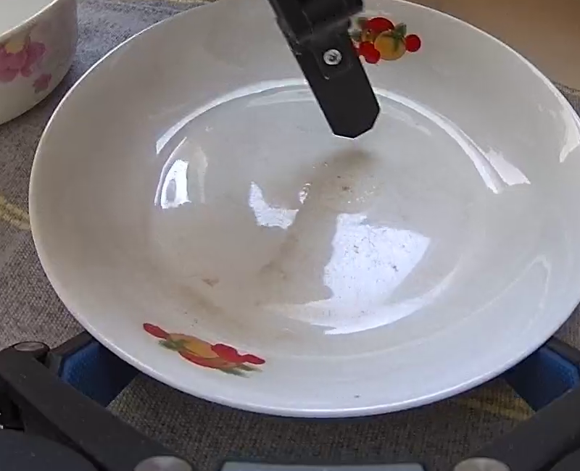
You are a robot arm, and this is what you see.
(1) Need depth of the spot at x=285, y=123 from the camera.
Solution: 18.0 centimeters
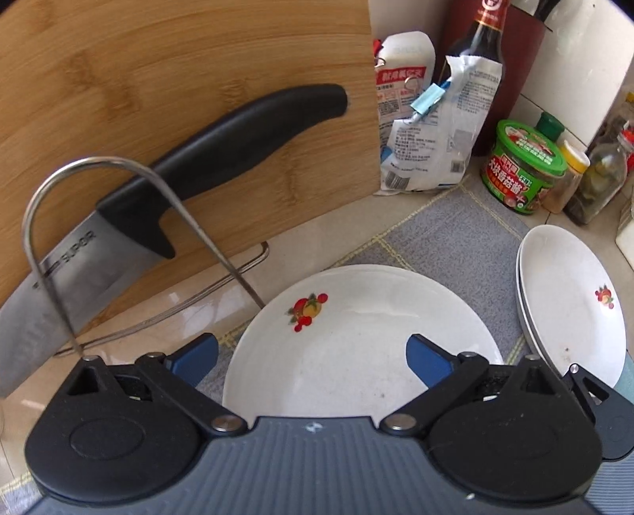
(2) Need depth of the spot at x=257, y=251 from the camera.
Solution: 23.5 centimeters
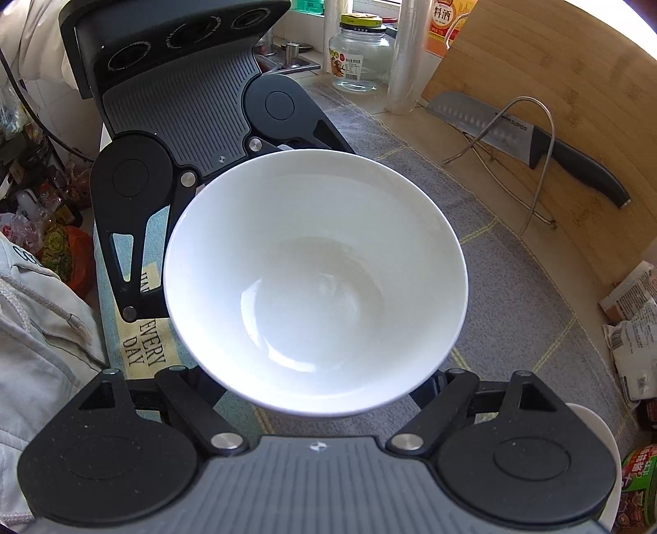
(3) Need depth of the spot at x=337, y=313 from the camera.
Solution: 13.2 centimeters
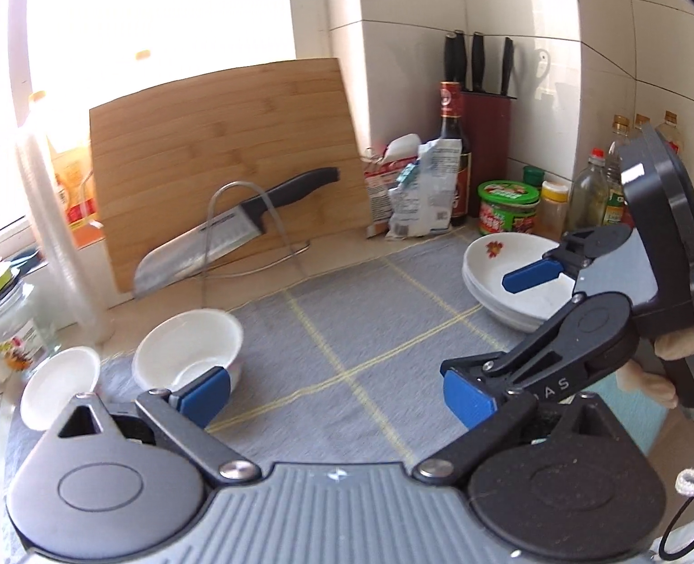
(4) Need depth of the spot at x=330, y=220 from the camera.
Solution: 44.2 centimeters
